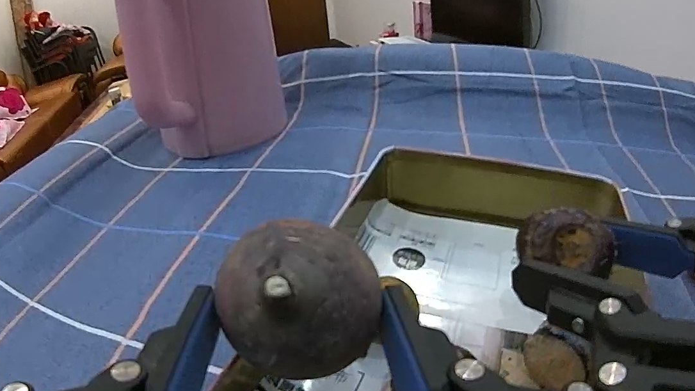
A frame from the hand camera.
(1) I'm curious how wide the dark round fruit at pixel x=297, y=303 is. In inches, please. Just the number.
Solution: 1.8
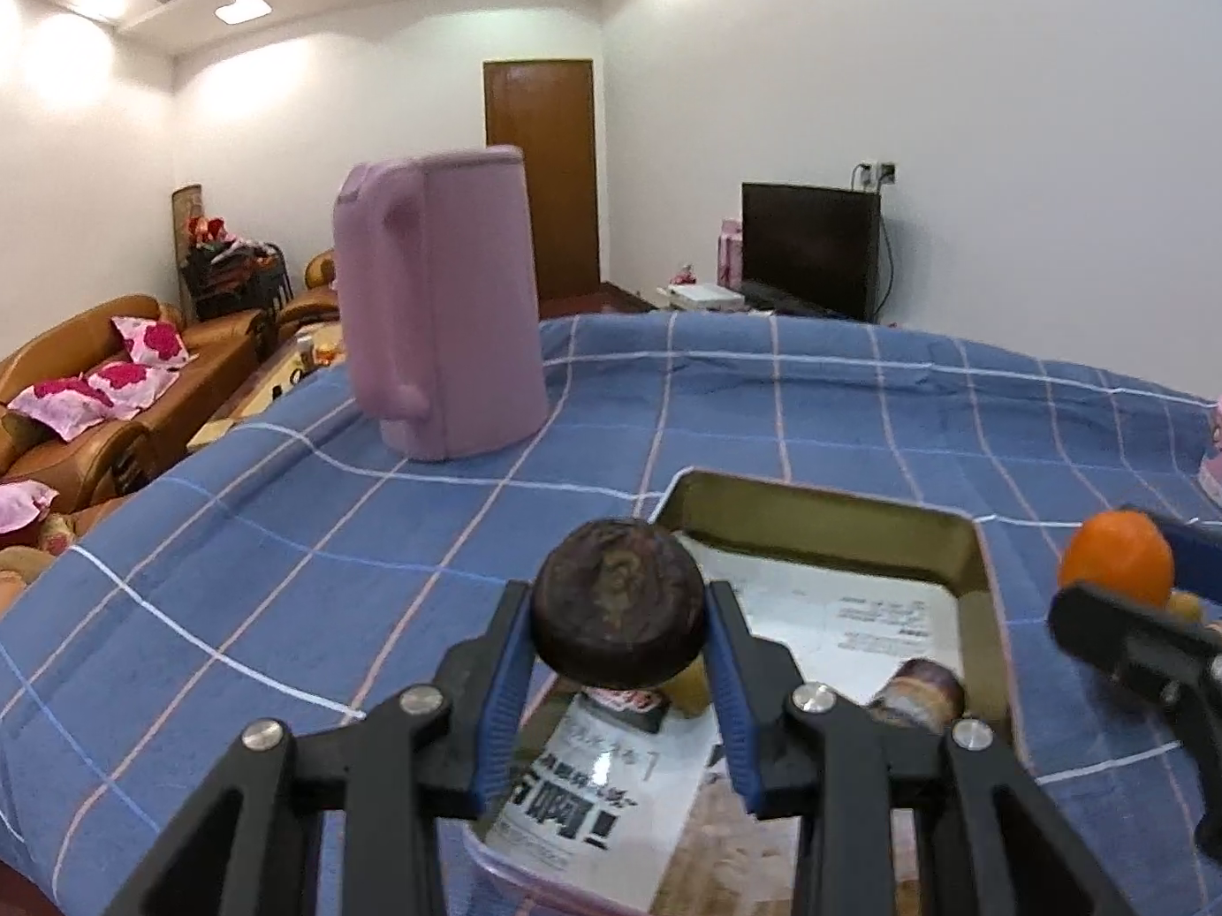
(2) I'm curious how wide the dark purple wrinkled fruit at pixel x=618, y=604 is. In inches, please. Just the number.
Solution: 1.4
